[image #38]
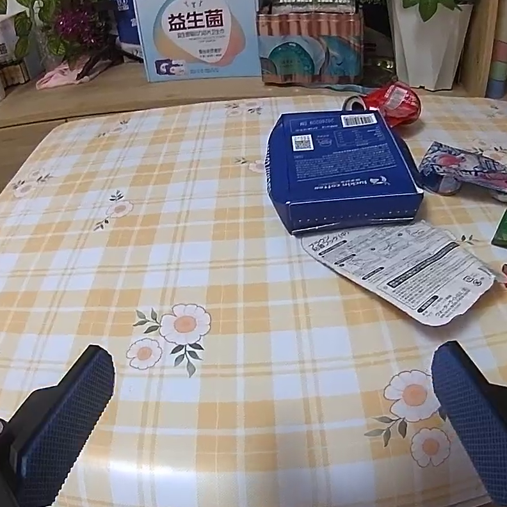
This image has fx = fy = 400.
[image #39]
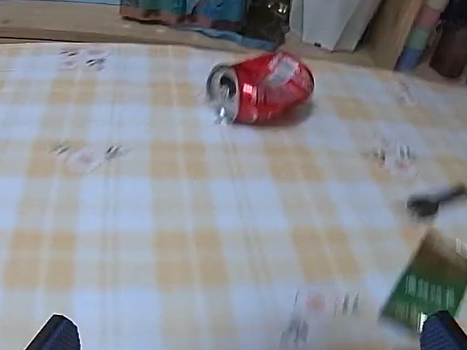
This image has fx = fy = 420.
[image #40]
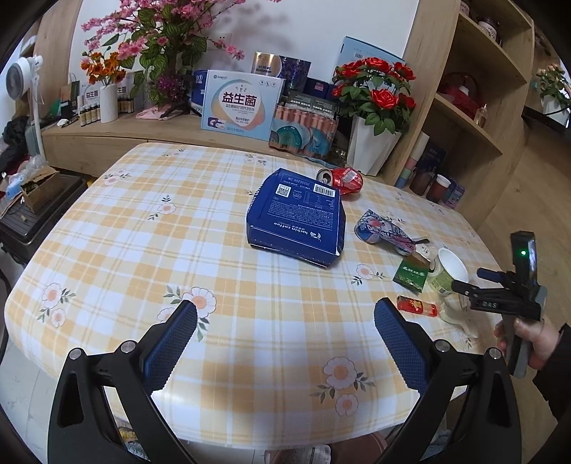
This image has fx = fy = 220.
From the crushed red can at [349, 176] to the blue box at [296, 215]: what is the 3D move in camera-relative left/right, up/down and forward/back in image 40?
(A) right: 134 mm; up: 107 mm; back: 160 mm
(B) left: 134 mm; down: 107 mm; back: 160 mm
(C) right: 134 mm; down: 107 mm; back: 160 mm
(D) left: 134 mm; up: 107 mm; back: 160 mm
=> (B)
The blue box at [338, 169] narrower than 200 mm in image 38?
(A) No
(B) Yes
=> (B)
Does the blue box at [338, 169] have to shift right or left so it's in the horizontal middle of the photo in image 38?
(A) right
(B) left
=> (B)
